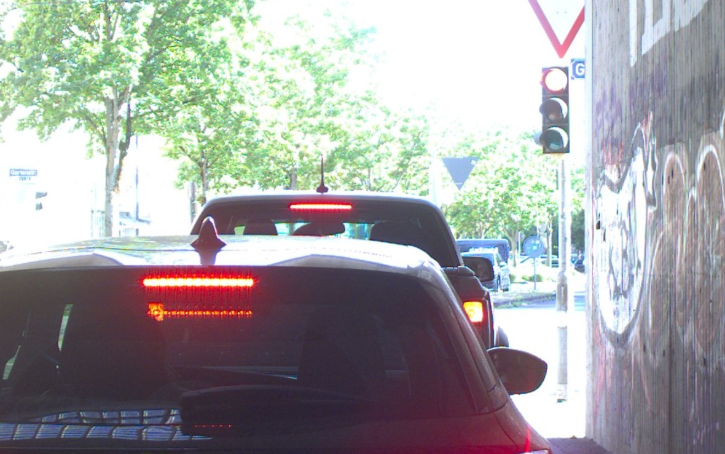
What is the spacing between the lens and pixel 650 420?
43.8 feet

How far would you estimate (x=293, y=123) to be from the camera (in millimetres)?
67414

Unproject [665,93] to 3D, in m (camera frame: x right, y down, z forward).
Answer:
(1.83, -0.80, 12.70)

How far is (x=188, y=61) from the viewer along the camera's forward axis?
58.6m

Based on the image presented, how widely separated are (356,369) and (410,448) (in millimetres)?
326

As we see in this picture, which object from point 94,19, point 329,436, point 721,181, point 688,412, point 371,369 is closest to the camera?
point 329,436

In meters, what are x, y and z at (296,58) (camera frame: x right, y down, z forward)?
(-2.11, -5.35, 67.40)

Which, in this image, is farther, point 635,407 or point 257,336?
point 635,407

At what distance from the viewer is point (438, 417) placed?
454 centimetres

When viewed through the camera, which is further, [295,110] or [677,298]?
[295,110]

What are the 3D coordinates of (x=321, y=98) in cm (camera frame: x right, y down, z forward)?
(-135, -417, 6890)

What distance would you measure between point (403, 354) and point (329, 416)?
326 millimetres

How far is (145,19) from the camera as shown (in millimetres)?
54189

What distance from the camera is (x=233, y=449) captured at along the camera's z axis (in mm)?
4324

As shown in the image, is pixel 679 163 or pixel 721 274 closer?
pixel 721 274

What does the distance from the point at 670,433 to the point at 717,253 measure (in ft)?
6.00

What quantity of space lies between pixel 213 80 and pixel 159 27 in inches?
275

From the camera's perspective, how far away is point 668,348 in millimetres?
12603

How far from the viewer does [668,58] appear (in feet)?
41.6

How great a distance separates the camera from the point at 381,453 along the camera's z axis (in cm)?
437

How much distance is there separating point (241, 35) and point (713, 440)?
4553 centimetres

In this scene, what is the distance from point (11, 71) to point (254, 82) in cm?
669

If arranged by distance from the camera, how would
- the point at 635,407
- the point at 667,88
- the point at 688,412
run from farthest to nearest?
the point at 635,407 → the point at 667,88 → the point at 688,412
